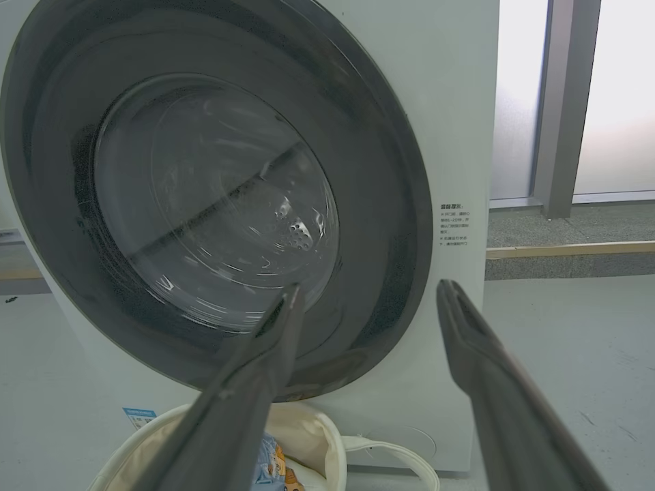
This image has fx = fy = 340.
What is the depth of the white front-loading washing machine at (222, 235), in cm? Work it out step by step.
Physical size ~ 55.2 cm
Edge pixels: (24, 235), (485, 235)
Apparent size = 485 - 24 = 461 px
Depth = focal length * physical size / apparent size = 340 * 55.2 / 461 = 40.7 cm
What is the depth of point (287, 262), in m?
0.456
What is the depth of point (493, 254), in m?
1.081
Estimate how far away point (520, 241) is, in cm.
110.2
